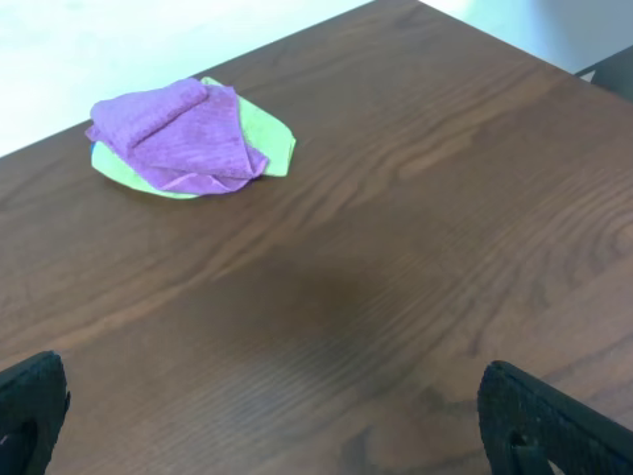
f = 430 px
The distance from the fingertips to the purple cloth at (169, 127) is 40.4 centimetres.
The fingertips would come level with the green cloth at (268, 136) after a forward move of 41.5 centimetres.
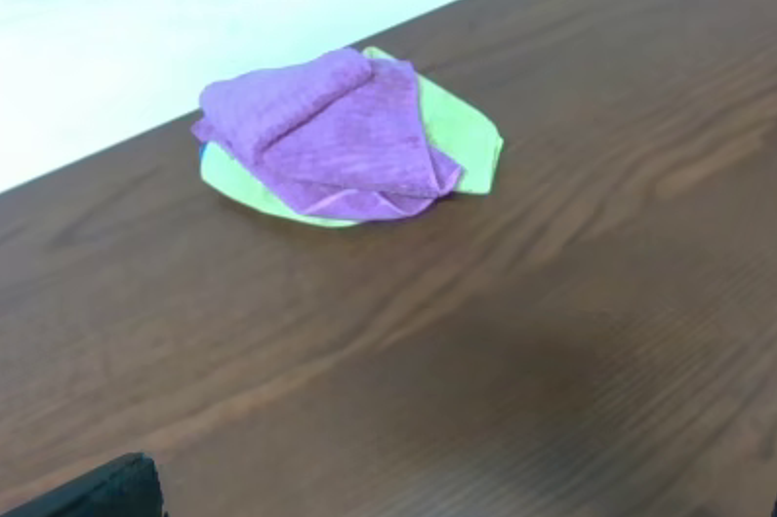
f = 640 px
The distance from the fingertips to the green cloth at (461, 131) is 41.8 centimetres.
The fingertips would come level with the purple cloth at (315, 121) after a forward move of 38.6 centimetres.
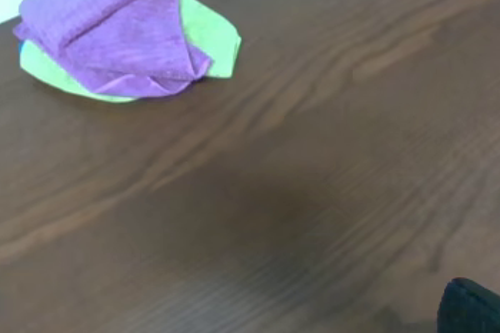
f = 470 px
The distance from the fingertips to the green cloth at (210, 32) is 41.8 centimetres.
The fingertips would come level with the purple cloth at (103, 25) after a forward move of 38.7 centimetres.
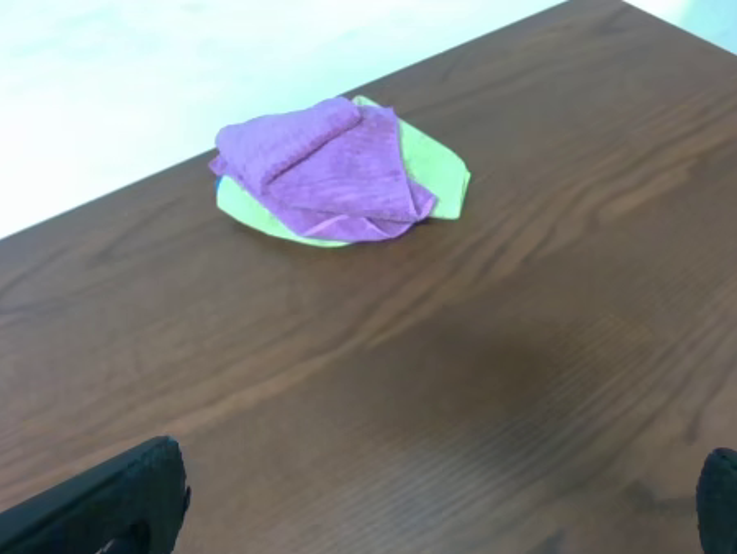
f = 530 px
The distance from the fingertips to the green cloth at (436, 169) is 41.6 centimetres.
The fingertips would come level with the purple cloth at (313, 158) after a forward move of 39.0 centimetres.
